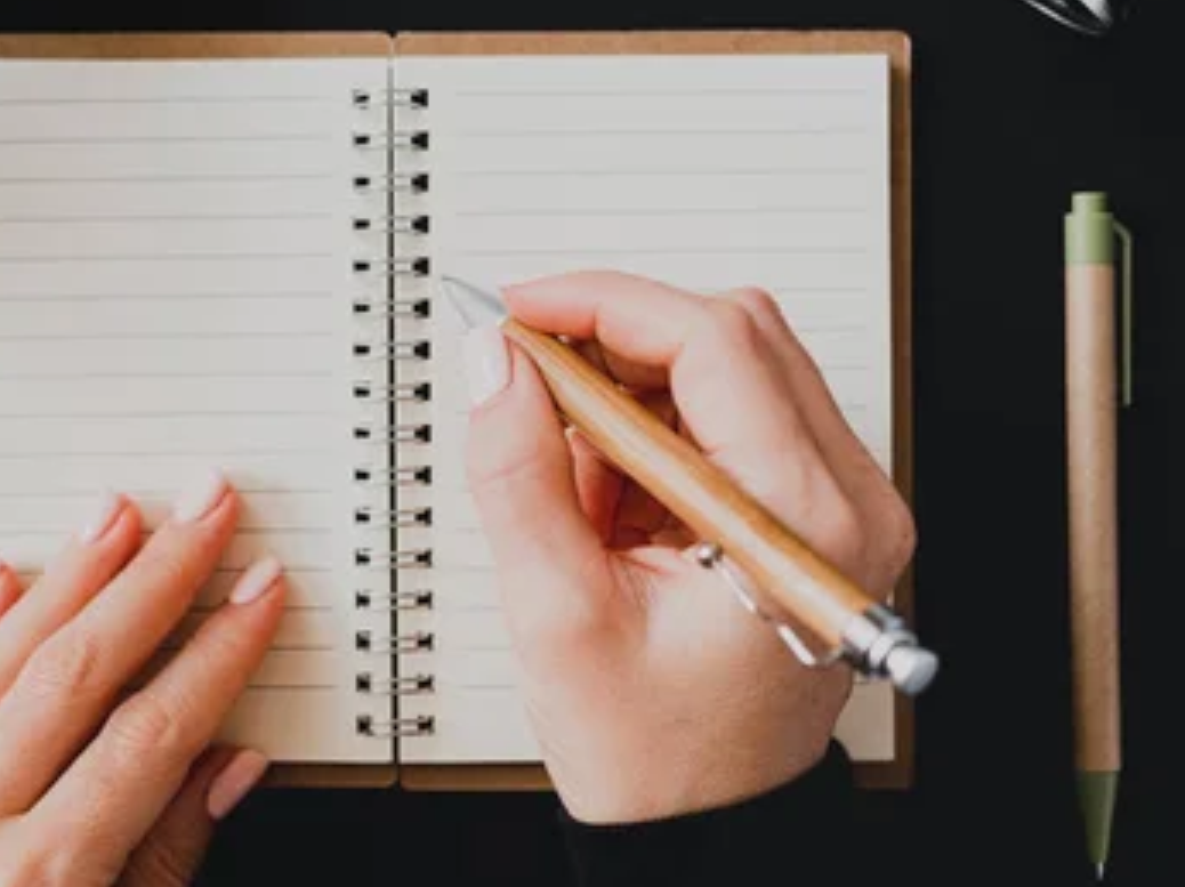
What's the camera's distance to the surface at (186, 789)? Answer in cm. Leave out the unit.

51.6

What's the distance to the lined page at pixel (662, 220) from the camera position? Answer in cm. Leave out the unit.

51.9

If I'm looking through this camera, how far away is the notebook at pixel (337, 330)? Answer in cm. Leave out the unit.

52.0

Depth estimate for the green pen at pixel (1094, 498), please. Answer in cm. Leave out the unit.

51.7

the depth at the surface at (1176, 83)? Answer in cm. Leave out the unit.

52.5

I'm wondering how far the surface at (39, 460) is from the green pen at pixel (1094, 498). Answer in cm. Leave out the unit.

21.4

Checking: how far is the surface at (933, 39) from my camera right now? Answer in cm. Leave out the unit.

52.4

What is the depth value of the surface at (39, 460)? Answer in cm. Leave out the unit.

52.0

